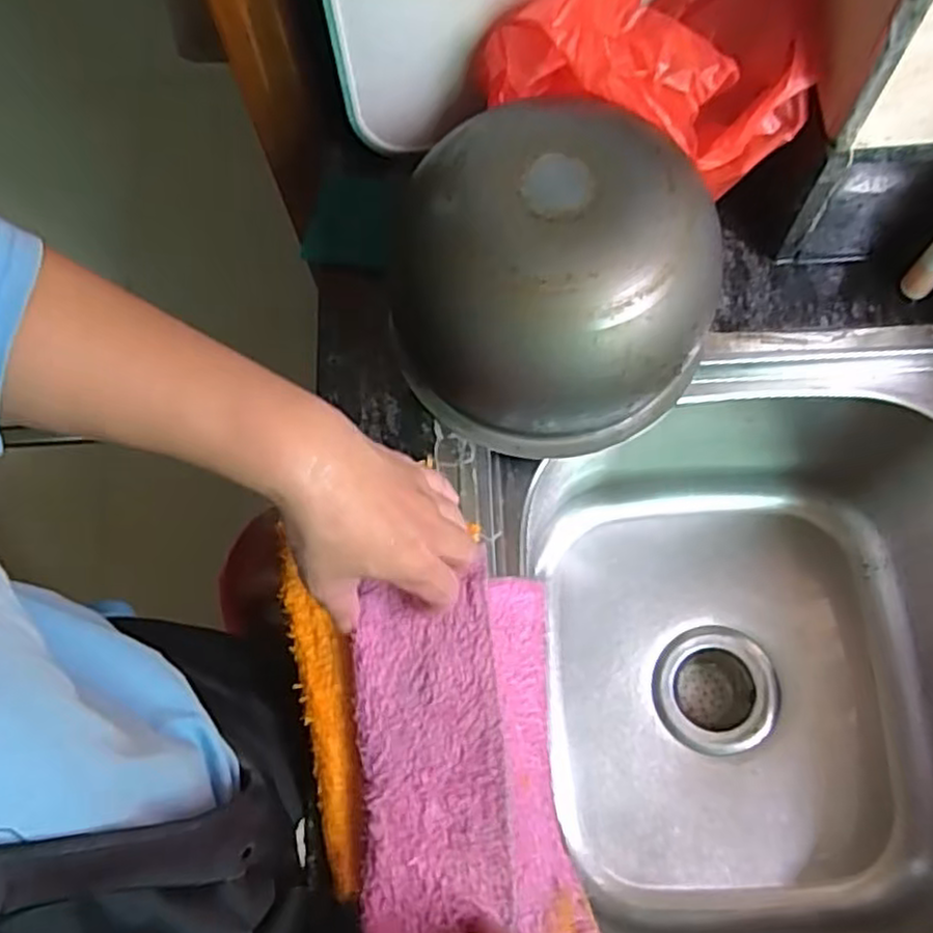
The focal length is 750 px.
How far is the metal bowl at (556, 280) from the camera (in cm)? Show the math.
Edge pixels: (556, 100), (556, 458)
Physical size ≈ 23.2 cm
Apparent size = 458 - 100 = 358 px
Depth = focal length × physical size / apparent size = 750 × 23.2 / 358 = 48.6 cm
